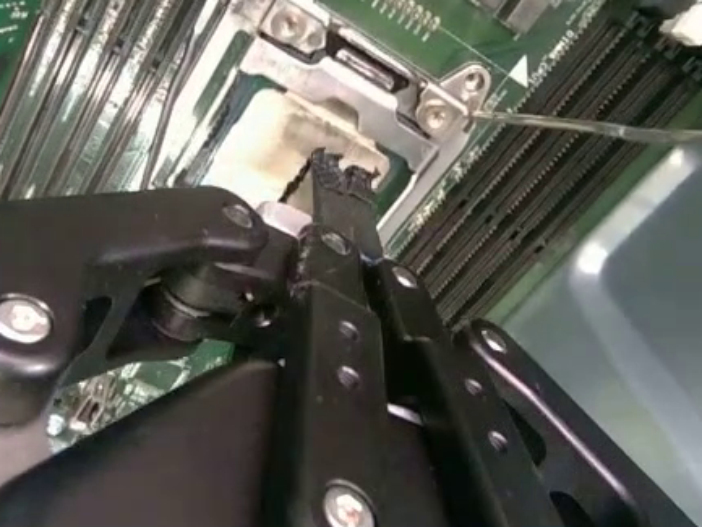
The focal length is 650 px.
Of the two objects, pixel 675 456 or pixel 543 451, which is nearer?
pixel 543 451

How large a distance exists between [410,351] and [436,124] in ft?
0.292

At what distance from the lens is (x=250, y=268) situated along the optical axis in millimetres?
110

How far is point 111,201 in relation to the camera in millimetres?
94

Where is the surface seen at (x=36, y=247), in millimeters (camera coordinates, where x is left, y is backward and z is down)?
(39, -77, -2)

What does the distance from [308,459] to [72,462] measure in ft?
0.076

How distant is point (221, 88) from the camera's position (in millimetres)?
166

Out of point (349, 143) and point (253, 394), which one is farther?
point (349, 143)

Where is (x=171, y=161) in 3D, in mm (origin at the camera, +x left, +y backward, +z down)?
(50, -176, -29)

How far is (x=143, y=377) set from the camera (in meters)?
0.223

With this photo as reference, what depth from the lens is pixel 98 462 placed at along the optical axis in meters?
0.061

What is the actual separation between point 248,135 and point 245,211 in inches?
2.30

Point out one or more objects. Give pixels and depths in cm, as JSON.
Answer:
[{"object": "cpu", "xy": [286, 143], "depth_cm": 17.2}, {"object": "cover", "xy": [370, 70], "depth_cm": 16.6}]

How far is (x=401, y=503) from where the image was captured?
7.8 centimetres

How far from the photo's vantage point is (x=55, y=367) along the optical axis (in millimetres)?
65

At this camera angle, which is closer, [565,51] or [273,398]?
[273,398]

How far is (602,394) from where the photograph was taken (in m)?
0.180
